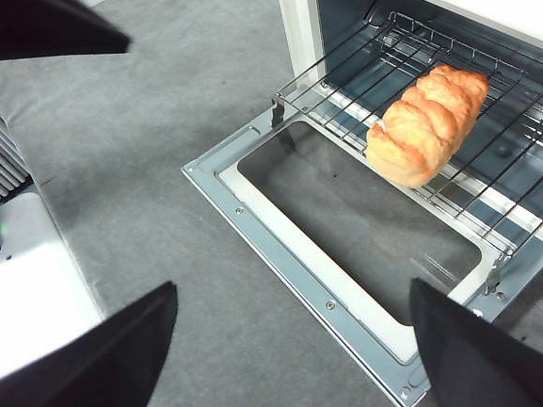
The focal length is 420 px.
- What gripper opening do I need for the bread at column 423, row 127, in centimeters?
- Approximately 5.6 cm.
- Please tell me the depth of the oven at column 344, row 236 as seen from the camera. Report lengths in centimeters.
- About 39.7 cm from the camera.
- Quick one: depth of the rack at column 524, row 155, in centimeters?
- Roughly 39.3 cm.
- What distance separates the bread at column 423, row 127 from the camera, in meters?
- Depth: 0.299 m.
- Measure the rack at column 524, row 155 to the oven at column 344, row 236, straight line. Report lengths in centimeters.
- 18.1 cm or so.
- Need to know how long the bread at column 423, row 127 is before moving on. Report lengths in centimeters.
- It's 10.0 cm long.
